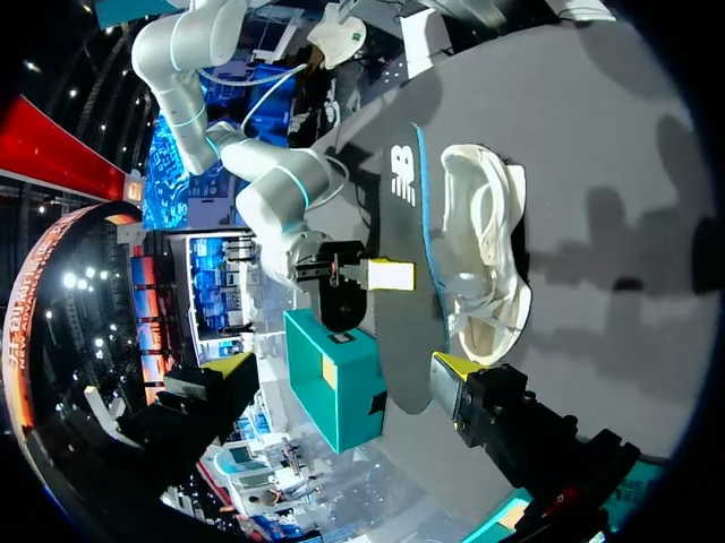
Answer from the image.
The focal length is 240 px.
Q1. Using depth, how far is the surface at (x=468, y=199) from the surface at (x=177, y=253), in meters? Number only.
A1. 6.26

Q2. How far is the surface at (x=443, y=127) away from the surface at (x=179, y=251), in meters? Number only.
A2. 6.20

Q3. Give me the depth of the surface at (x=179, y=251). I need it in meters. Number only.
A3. 4.71

